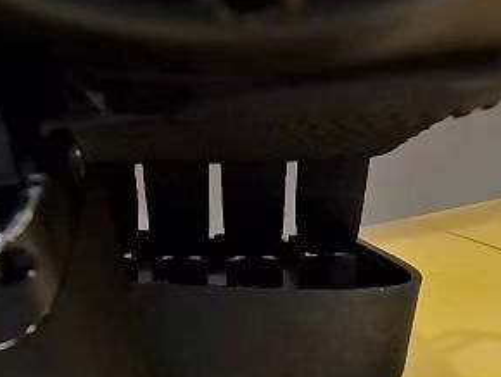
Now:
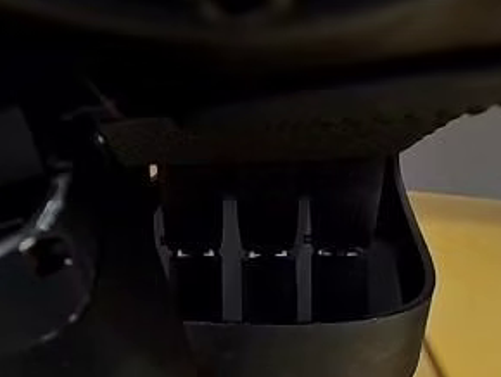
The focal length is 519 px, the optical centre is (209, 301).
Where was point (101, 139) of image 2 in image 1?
on the gripper
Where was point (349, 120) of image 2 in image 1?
on the gripper
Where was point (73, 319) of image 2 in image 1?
on the gripper
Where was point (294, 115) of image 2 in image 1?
on the gripper
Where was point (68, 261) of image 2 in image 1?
on the gripper
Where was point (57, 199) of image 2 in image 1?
on the gripper
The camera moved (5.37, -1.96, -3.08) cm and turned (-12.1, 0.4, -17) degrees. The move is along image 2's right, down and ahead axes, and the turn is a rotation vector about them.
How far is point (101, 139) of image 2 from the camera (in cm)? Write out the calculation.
In image 1: it moves with the camera, so can't triangulate
Depth ≈ 6.1 cm
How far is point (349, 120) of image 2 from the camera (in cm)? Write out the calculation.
In image 1: it moves with the camera, so can't triangulate
Depth ≈ 6.3 cm
